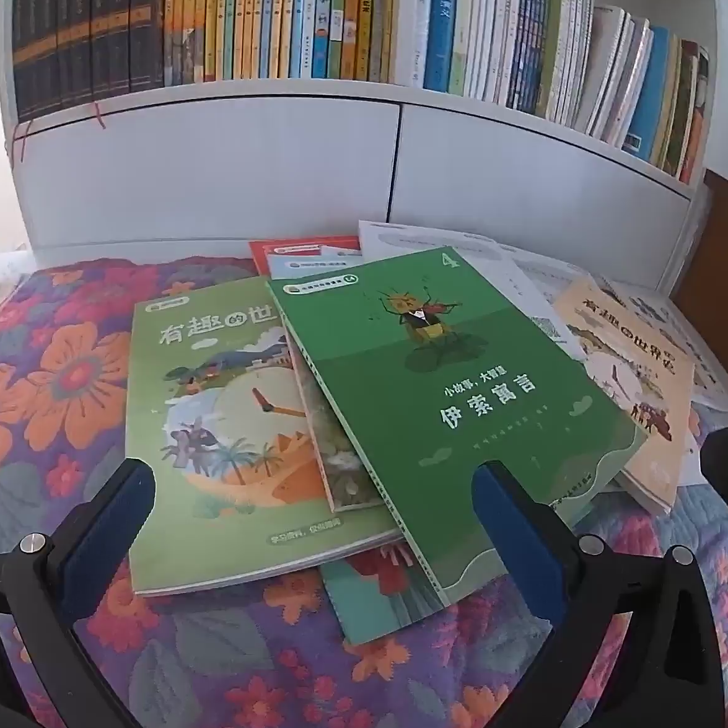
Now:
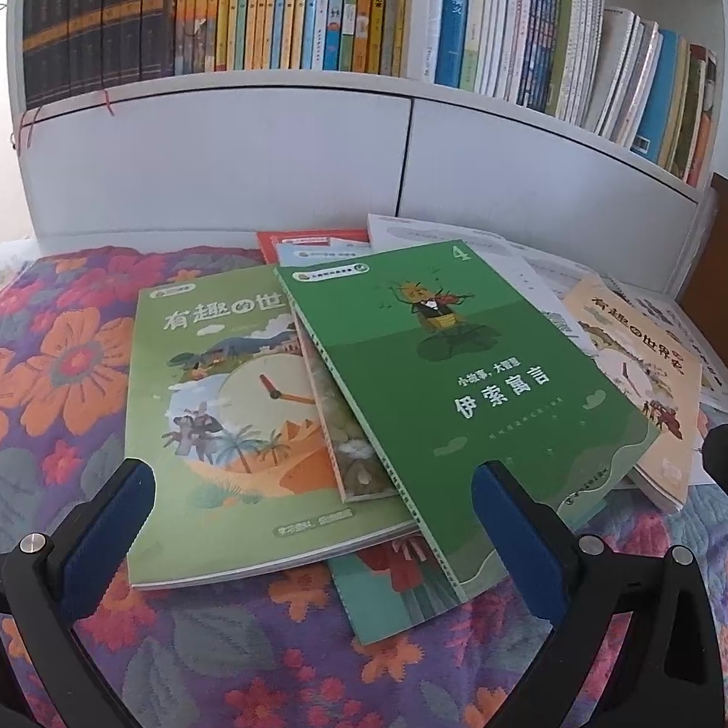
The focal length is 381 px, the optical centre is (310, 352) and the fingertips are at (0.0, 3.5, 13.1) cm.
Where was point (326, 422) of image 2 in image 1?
[315, 434]
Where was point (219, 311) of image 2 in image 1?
[213, 325]
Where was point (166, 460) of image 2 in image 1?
[165, 472]
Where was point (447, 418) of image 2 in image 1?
[433, 428]
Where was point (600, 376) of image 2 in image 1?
[588, 381]
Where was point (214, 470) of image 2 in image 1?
[210, 482]
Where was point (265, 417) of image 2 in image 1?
[258, 431]
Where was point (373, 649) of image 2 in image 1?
[363, 650]
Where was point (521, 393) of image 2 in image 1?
[507, 402]
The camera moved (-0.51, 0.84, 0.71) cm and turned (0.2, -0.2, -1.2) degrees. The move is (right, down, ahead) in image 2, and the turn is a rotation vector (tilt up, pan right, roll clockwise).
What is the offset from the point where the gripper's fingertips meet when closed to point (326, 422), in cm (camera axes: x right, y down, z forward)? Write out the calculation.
Same point in image 1: (315, 434)
Lens distortion: too large to triangulate
Estimated depth ≈ 17.9 cm
Right of the camera = (x − centre x) × depth / focal length = (326 − 310) × 17.9 / 381 = 0.8 cm
Down from the camera = (y − centre y) × depth / focal length = (422 − 352) × 17.9 / 381 = 3.3 cm
Offset = (right, down, depth) − fingertips = (0.8, 3.3, 17.9) − (0.0, 3.5, 13.1) = (0.8, -0.2, 4.8) cm
Between the fingers? no
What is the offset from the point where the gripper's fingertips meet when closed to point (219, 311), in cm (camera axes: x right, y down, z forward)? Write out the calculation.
Same point in image 1: (213, 325)
Lens distortion: small
Without the rotation = (213, 325) rotated by (-0.2, 0.2, 1.2) degrees = (215, 324)
Shift in y = 324 − 311 = 13 px
Pixels from centre = 324 − 352 = -28 px
Depth = (focal length × move down − pixels from centre × move ahead) / shift = (381 × 0.84 − (-28) × 0.71) / 13 = (320.04 − (-19.88)) / 13 = 339.92 / 13 = 26.1 cm
Right of the camera ≈ -6.4 cm
Down from the camera ≈ -2.9 cm
Offset = (right, down, depth) − fingertips = (-6.4, -2.9, 26.1) − (0.0, 3.5, 13.1) = (-6.4, -6.4, 13.0) cm
Between the fingers? no
